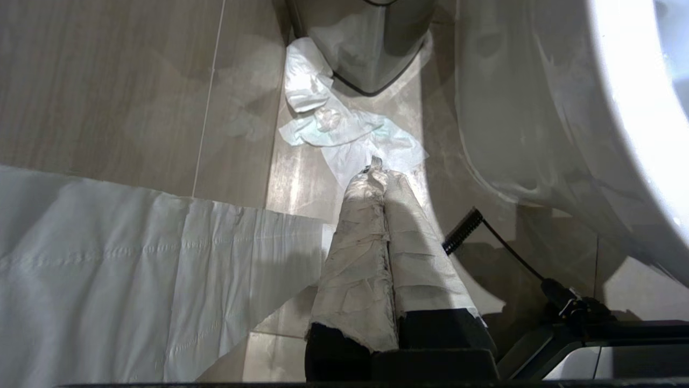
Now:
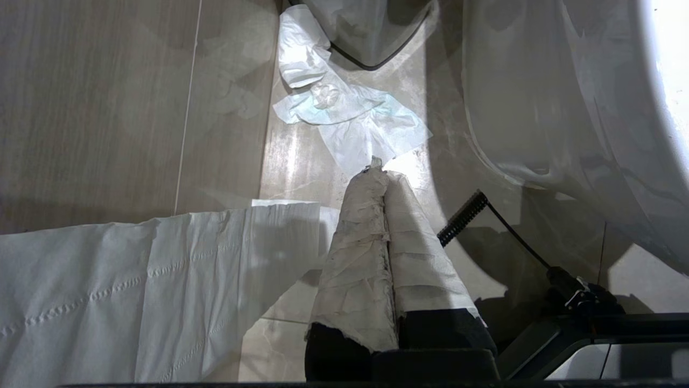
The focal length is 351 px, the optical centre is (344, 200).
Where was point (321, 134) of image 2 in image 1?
[323, 155]
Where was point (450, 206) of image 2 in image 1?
[447, 223]
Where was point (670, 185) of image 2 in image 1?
[631, 180]
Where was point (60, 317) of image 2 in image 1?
[124, 257]
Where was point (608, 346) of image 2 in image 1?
[599, 348]
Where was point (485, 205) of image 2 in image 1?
[481, 221]
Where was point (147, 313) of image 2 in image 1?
[180, 278]
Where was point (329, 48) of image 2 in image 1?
[332, 76]
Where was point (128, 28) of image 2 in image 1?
[159, 53]
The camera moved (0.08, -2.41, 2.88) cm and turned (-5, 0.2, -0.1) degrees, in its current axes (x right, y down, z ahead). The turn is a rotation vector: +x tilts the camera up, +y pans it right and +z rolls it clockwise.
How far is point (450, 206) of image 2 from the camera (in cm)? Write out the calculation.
Same point in image 1: (447, 223)
Lens distortion: small
With the camera's turn undone = (447, 223) rotated by (5, -0.2, 0.1) degrees = (445, 193)
Parallax in y = 193 - 206 = -13 px
Pixels from centre = 193 - 200 = -7 px
Depth = (focal length × move down - pixels from centre × move ahead) / parallax = (351 × (-2.41) - (-7) × 2.88) / (-13) = (-845.91 - (-20.16)) / (-13) = -825.75 / (-13) = 63.5 cm
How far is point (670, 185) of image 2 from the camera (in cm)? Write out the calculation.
Same point in image 1: (631, 180)
Lens distortion: small
With the camera's turn undone = (631, 180) rotated by (5, -0.2, 0.1) degrees = (632, 150)
Parallax in x = 632 - 670 = -38 px
Pixels from centre = 632 - 344 = 288 px
Depth = (focal length × move right - pixels from centre × move ahead) / parallax = (351 × 0.08 - 288 × 2.88) / (-38) = (28.08 - 829.44) / (-38) = -801.36 / (-38) = 21.1 cm
